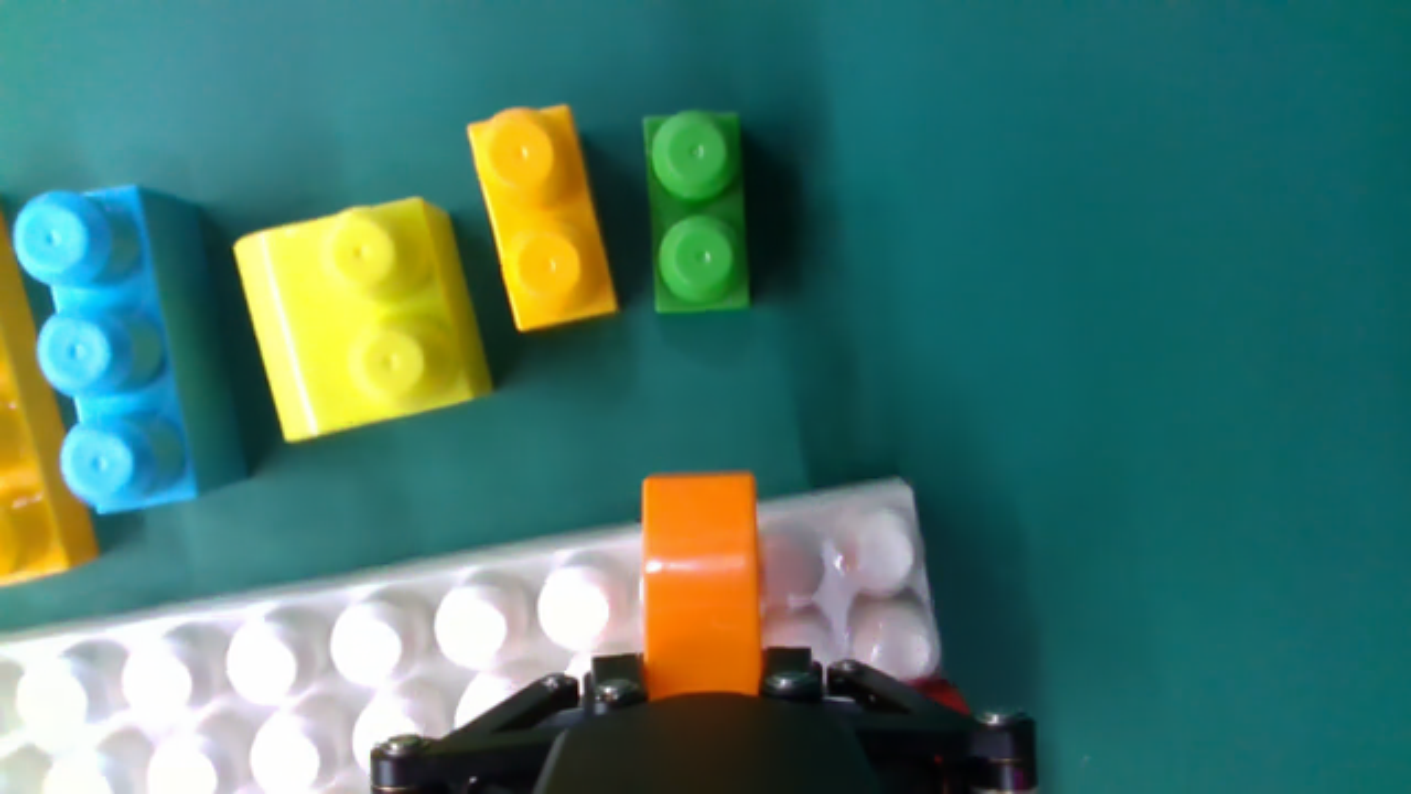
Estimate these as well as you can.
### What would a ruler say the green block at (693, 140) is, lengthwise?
6.0 centimetres.

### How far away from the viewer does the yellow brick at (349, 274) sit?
28.2 centimetres.

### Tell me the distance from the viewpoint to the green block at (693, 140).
30.3 centimetres.

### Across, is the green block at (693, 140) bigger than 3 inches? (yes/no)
No.

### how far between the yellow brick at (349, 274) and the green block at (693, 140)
10.8 centimetres.

